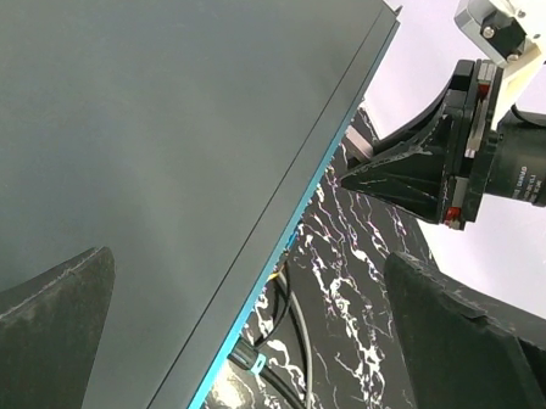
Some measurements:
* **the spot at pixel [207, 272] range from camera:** 0.229 metres.
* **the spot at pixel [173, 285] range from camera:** 0.217 metres.
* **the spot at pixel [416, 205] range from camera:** 0.355 metres.
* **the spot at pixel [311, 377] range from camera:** 0.621 metres.
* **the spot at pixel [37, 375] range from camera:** 0.096 metres.
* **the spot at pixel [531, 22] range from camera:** 0.240 metres.
